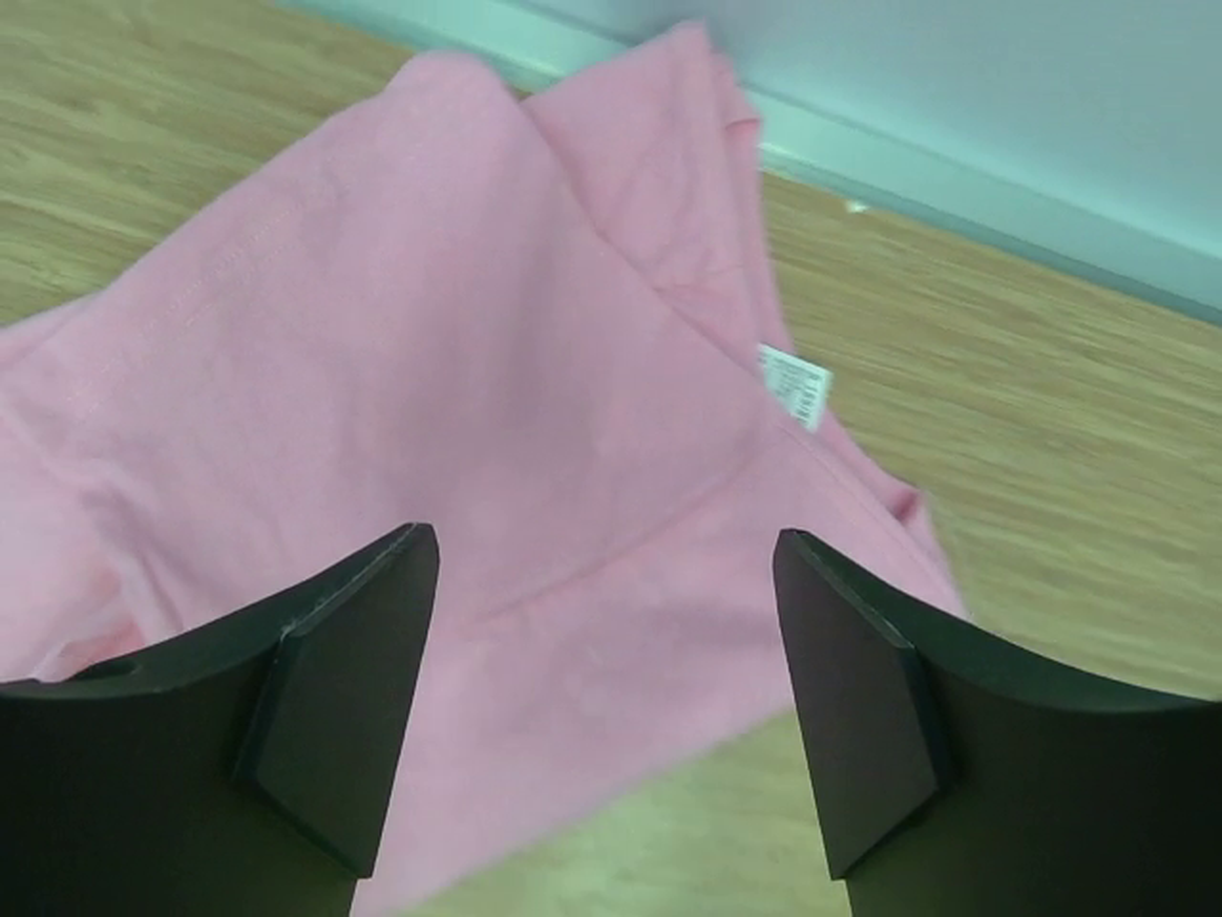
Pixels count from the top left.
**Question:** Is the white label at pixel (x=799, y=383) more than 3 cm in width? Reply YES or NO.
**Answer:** NO.

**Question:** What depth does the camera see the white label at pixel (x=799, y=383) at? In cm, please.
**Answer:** 27.3 cm.

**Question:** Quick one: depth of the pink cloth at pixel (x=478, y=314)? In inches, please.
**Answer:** 9.9 in.

